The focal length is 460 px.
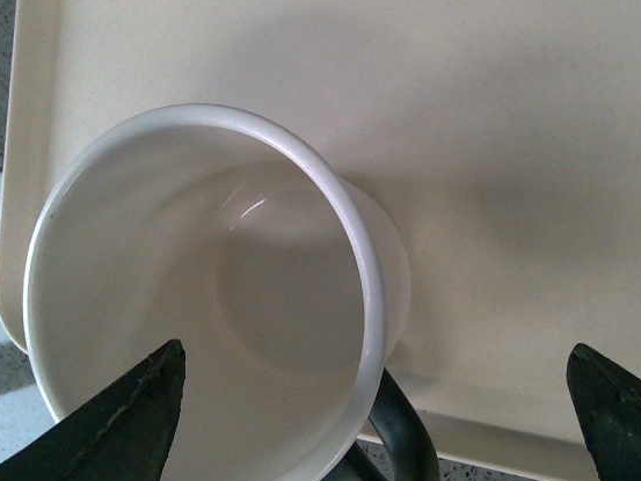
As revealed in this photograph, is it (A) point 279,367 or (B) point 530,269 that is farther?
(A) point 279,367

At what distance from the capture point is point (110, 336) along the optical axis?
136mm

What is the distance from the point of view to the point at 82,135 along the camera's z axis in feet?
0.744

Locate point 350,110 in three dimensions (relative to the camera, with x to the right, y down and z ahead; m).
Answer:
(0.012, -0.052, 0.187)

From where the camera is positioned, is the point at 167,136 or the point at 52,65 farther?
the point at 52,65

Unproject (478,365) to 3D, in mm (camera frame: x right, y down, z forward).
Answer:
(58, 46, 167)

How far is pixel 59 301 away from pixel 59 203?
0.026 metres

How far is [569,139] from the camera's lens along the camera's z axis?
162 millimetres

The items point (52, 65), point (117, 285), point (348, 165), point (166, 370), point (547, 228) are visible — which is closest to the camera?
point (166, 370)

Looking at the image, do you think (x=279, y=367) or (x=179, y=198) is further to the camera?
(x=279, y=367)

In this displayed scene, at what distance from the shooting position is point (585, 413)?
0.294 ft

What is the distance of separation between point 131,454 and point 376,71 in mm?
159

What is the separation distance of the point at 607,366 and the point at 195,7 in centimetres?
21.2

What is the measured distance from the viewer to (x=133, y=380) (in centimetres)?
8.4

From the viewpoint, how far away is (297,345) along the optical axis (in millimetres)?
187

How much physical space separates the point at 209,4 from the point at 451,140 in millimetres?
125

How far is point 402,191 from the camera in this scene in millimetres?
179

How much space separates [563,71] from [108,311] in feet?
0.568

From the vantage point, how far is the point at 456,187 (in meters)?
0.173

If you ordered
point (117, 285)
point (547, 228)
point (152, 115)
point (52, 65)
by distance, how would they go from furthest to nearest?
point (52, 65)
point (547, 228)
point (117, 285)
point (152, 115)

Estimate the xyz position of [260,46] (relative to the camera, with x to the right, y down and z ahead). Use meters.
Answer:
(-0.026, -0.083, 0.201)

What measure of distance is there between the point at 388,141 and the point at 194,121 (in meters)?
0.095

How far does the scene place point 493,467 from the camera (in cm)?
15.4
